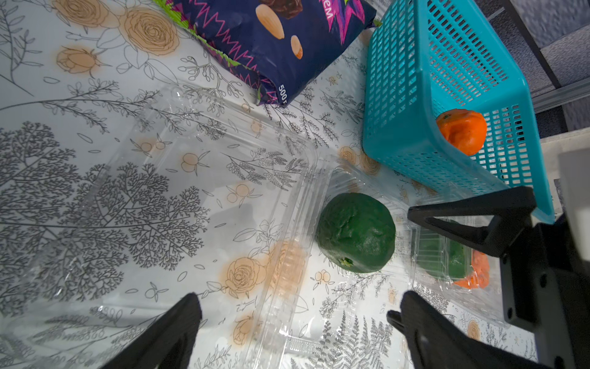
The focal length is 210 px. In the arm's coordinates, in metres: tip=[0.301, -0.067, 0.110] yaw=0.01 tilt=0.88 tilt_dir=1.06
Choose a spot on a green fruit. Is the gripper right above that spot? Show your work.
Green fruit: pixel (355, 227)
Going straight down, the gripper lands at: (240, 275)
Error right in the picture ≈ 0.074 m
Error up in the picture ≈ 0.036 m
Picture right, in the arm's axes = (cos(yaw), sin(yaw)) = (cos(0.01), sin(0.01)) = (1.000, 0.010)
Picture up, in the arm's axes = (-sin(yaw), cos(yaw)) = (-0.010, 1.000)
Move = error right * picture right + error up * picture up = 0.074 * (1.000, 0.010) + 0.036 * (-0.010, 1.000) = (0.074, 0.037) m
Target = tip + move = (0.301, -0.067) + (0.074, 0.037) = (0.375, -0.030) m
Length of the move = sqrt(0.074^2 + 0.037^2) = 0.083 m
Lined up (within 0.02 m)? 0.083 >= 0.02, so no
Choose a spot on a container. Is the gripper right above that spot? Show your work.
Container: pixel (441, 64)
Going straight down, the gripper lands at: (240, 275)
Error right in the picture ≈ 0.311 m
Error up in the picture ≈ 0.304 m
Picture right, in the arm's axes = (cos(yaw), sin(yaw)) = (cos(0.01), sin(0.01)) = (1.000, 0.010)
Picture up, in the arm's axes = (-sin(yaw), cos(yaw)) = (-0.010, 1.000)
Move = error right * picture right + error up * picture up = 0.311 * (1.000, 0.010) + 0.304 * (-0.010, 1.000) = (0.308, 0.307) m
Target = tip + move = (0.301, -0.067) + (0.308, 0.307) = (0.609, 0.240) m
Length of the move = sqrt(0.308^2 + 0.307^2) = 0.435 m
Lined up (within 0.02 m)? 0.435 >= 0.02, so no
